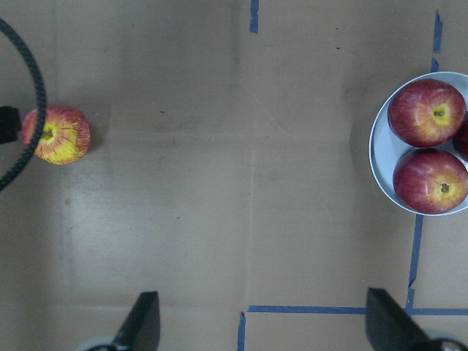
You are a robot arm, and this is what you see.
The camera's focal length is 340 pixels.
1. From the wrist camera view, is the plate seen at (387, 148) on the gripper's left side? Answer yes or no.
no
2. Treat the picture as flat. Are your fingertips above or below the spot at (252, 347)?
above
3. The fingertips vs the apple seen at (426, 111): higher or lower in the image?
lower
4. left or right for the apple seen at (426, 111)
right
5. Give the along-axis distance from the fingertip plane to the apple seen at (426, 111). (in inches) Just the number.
8.9
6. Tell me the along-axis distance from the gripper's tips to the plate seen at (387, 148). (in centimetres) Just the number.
28.8
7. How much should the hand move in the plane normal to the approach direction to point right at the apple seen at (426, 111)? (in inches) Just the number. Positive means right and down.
(7.7, -4.2)
